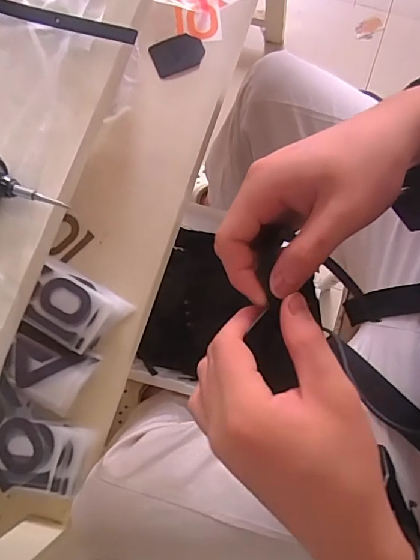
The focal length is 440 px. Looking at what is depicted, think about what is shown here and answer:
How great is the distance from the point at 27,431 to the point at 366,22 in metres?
1.209

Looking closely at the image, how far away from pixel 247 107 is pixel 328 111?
123 millimetres

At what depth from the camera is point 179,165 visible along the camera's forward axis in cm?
68.2

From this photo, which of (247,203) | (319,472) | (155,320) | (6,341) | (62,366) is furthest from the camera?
(155,320)

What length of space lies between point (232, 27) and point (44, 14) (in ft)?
1.645

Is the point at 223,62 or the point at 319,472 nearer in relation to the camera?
the point at 319,472

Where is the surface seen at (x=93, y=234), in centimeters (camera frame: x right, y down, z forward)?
(-16.5, -7.2, 66.6)

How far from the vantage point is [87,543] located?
50.3 cm

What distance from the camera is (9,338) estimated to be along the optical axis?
11.11 inches

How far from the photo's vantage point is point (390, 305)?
1.533 feet

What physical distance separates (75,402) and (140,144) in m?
0.378

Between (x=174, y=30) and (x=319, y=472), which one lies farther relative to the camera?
(x=174, y=30)

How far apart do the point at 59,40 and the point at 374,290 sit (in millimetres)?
377

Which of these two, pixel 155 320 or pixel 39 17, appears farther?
pixel 155 320

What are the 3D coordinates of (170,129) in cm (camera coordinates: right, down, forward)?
(-5.8, -24.0, 68.7)

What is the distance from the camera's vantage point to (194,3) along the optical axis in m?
0.701

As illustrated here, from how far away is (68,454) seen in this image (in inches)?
23.53

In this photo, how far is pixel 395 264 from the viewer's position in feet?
1.505

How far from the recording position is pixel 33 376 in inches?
24.20

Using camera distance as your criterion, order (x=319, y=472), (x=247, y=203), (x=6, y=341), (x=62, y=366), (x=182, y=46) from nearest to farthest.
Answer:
1. (x=319, y=472)
2. (x=247, y=203)
3. (x=6, y=341)
4. (x=62, y=366)
5. (x=182, y=46)

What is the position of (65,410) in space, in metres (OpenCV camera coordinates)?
(-0.183, 0.165, 0.615)

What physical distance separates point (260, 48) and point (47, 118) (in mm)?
1007

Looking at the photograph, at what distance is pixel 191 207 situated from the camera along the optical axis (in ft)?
2.662
